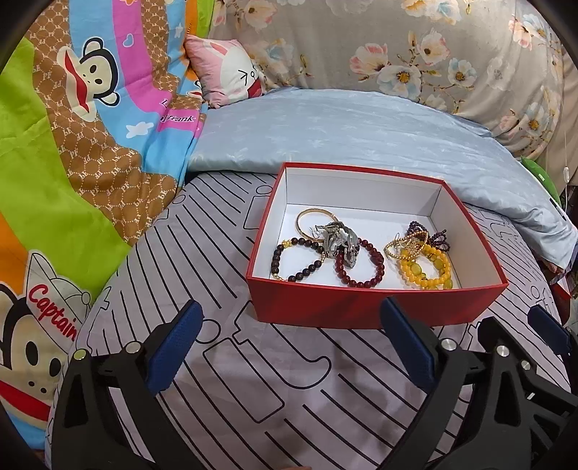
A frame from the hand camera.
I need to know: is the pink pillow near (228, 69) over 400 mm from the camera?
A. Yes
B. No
A

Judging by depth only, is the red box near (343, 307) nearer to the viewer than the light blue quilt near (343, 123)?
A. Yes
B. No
A

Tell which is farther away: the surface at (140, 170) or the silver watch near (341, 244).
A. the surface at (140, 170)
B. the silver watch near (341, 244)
A

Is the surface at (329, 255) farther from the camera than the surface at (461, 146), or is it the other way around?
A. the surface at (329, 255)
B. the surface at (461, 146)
B

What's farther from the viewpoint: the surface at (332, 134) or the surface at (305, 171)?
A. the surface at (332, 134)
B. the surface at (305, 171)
A

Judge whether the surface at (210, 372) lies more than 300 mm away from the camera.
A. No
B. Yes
A

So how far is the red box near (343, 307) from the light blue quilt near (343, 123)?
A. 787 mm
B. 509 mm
B

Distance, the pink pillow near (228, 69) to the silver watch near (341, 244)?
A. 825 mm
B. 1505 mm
A

